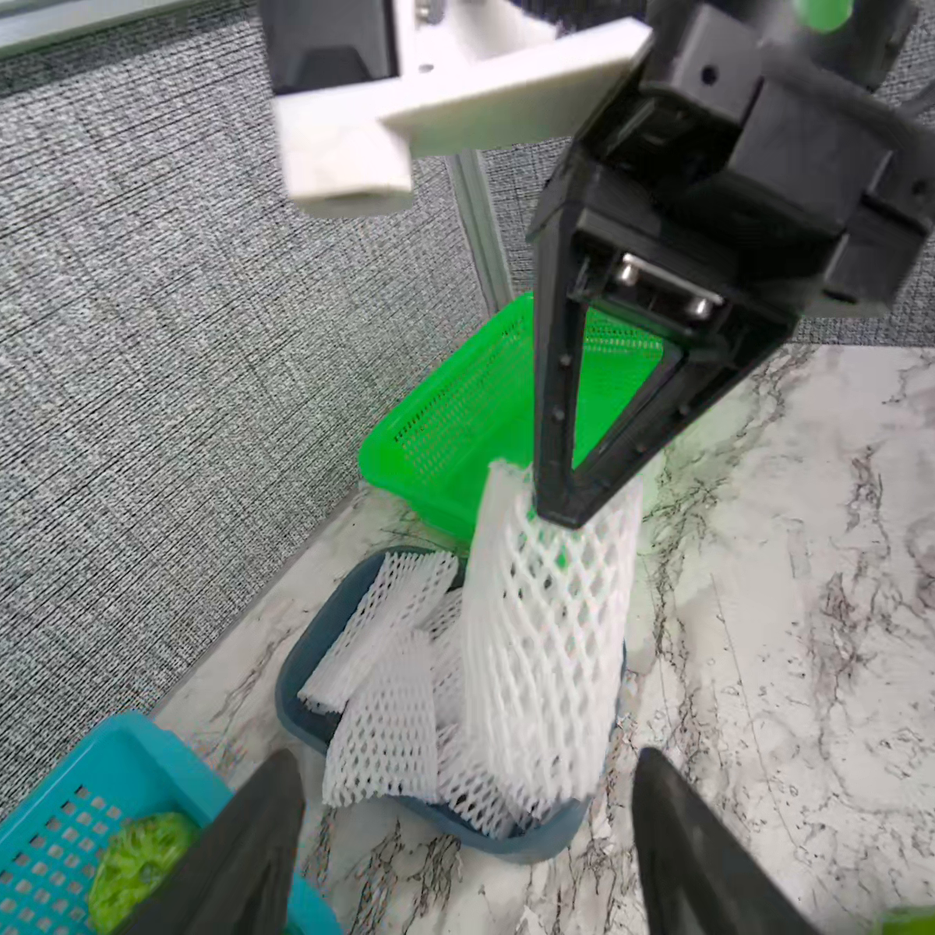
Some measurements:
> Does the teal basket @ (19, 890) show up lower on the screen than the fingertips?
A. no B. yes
B.
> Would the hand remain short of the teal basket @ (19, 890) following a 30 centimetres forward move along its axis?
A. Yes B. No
B.
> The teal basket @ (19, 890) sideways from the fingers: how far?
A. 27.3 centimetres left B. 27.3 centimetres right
A.
